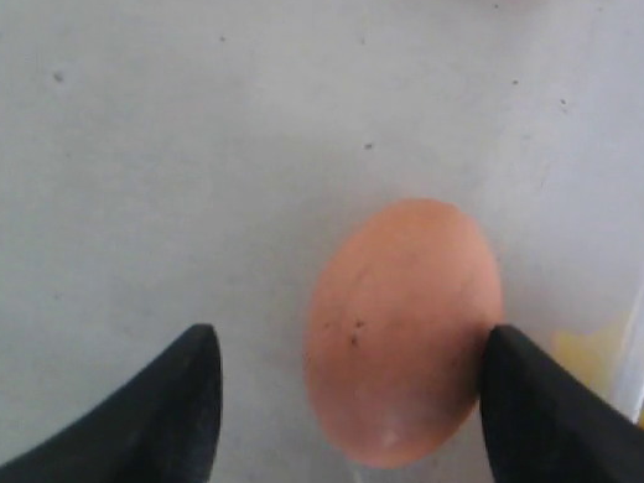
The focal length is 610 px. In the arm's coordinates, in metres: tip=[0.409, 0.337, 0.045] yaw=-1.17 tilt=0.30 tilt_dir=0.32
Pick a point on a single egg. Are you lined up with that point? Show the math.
Single egg: pixel (400, 331)
Going straight down, the gripper lands at: (357, 369)
Offset right in the image ≈ 0.009 m
Offset up in the image ≈ 0.008 m
Image right, in the arm's axes = (cos(yaw), sin(yaw)) = (cos(-1.17), sin(-1.17)) = (0.390, -0.921)
Image up, in the arm's axes = (-sin(yaw), cos(yaw)) = (0.921, 0.390)
Move = offset right * image right + offset up * image up = 0.009 * (0.390, -0.921) + 0.008 * (0.921, 0.390) = (0.011, -0.005) m
Target = tip + move = (0.409, 0.337) + (0.011, -0.005) = (0.420, 0.332) m
Length of the move = sqrt(0.011^2 + (-0.005)^2) = 0.012 m
Lined up (within 0.02 m)? 0.012 < 0.02, so yes
